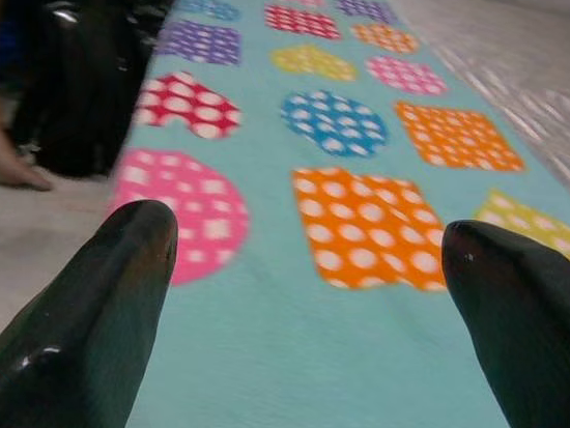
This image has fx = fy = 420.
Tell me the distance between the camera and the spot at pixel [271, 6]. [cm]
About 77.2 centimeters.
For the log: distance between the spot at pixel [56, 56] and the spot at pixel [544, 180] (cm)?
About 82.9 centimeters.
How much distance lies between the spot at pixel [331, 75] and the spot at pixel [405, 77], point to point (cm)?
About 13.2 centimeters.
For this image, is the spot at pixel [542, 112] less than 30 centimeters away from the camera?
No.
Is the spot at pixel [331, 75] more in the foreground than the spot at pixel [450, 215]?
No.
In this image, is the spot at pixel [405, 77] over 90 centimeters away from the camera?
No.
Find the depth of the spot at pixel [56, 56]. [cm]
About 78.4 centimeters.
